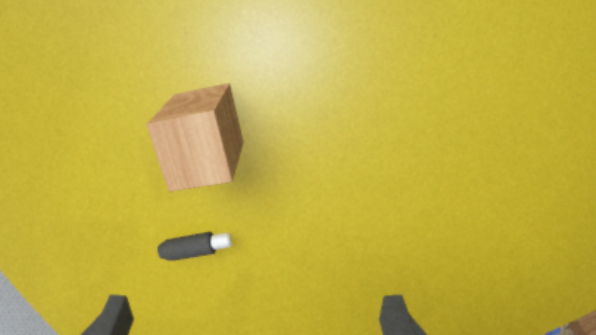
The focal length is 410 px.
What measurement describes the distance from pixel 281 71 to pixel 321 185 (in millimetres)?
80

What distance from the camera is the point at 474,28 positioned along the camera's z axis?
224mm

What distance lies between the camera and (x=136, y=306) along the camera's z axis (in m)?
0.319

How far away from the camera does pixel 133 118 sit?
0.247m

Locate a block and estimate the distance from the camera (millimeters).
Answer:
(197,138), 197 millimeters

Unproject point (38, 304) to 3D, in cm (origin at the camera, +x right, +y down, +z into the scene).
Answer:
(-24.6, 12.7, 32.3)

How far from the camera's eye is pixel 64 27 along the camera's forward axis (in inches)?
8.61

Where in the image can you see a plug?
(193, 246)

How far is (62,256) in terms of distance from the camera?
29.6cm

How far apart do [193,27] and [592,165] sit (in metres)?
0.299

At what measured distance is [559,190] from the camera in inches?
10.75

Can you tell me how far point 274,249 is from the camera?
0.959 feet

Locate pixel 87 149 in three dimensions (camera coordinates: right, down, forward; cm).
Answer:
(-14.2, -1.4, 25.5)

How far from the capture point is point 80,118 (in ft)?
0.806

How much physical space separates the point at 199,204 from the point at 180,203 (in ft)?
0.044
